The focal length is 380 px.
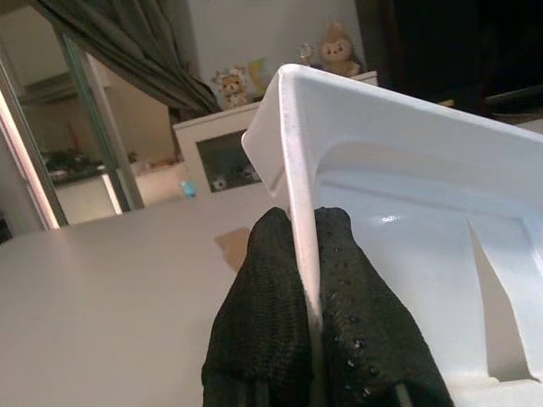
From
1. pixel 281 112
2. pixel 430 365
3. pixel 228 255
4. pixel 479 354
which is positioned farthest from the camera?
pixel 228 255

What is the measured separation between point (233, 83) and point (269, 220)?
4.541 ft

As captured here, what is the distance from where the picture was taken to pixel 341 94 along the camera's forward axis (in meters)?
0.107

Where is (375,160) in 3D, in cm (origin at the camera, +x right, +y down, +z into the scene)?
(3.6, -1.5, 13.2)

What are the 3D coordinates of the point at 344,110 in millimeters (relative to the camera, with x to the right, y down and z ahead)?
(21, -27, 111)

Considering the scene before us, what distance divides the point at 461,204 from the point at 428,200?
2.0 centimetres

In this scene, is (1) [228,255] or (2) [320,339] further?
(1) [228,255]

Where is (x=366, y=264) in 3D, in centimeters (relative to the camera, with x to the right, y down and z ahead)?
(1.7, 1.1, 7.0)

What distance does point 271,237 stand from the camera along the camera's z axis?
0.251 ft

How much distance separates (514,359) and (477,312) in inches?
0.72

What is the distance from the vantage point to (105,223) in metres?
0.869

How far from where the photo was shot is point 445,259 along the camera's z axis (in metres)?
0.147

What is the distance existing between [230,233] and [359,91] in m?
0.483

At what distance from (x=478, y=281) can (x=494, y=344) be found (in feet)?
0.082

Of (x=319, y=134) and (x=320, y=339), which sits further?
(x=319, y=134)

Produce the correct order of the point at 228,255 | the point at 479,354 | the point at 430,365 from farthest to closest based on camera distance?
the point at 228,255
the point at 479,354
the point at 430,365

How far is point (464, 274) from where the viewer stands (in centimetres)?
14.8

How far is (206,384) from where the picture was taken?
0.058m

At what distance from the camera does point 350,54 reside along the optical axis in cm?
134.3

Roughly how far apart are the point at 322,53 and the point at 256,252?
140.0cm

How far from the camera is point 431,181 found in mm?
150

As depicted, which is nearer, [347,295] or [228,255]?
[347,295]

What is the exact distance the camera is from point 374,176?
139mm
